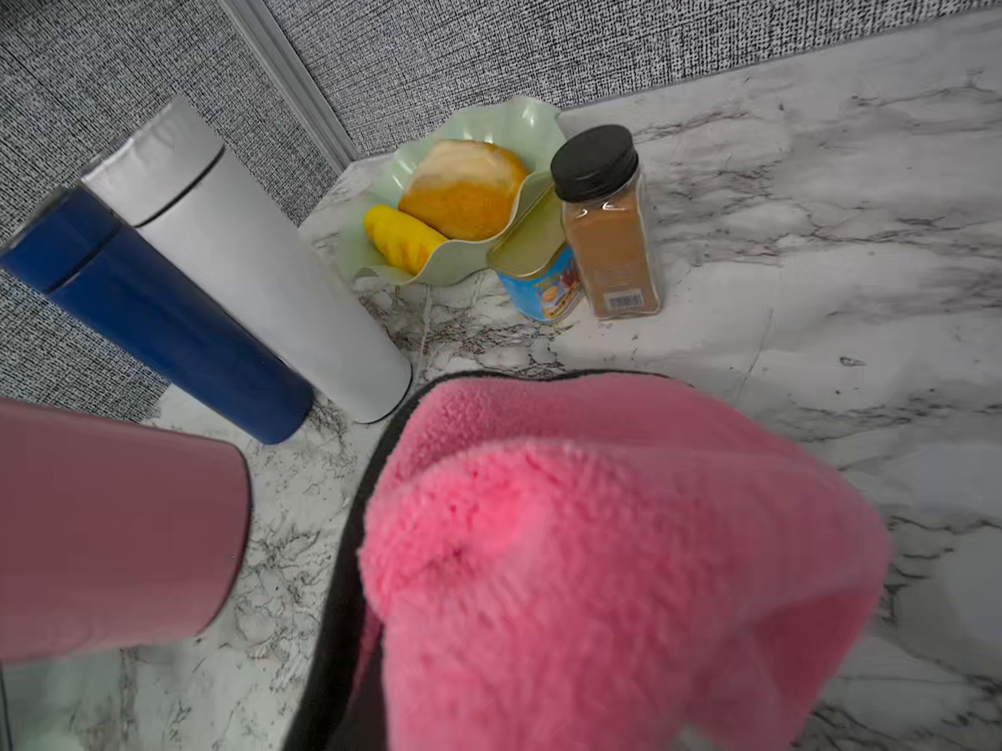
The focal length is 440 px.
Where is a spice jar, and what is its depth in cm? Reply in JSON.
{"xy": [594, 165], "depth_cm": 21.9}
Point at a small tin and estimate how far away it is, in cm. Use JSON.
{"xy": [534, 260], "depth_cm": 28.8}
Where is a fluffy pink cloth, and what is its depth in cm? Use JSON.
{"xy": [568, 517], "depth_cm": 5.8}
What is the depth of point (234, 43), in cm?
61.8
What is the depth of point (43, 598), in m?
0.11
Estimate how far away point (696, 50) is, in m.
0.41
